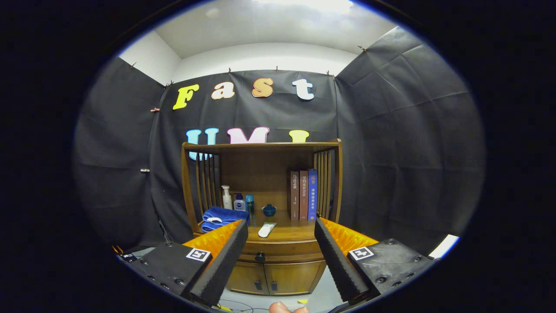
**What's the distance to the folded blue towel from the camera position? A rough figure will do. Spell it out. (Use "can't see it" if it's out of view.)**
fifty-one centimetres

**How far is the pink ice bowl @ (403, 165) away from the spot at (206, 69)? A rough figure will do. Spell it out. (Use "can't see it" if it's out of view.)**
can't see it

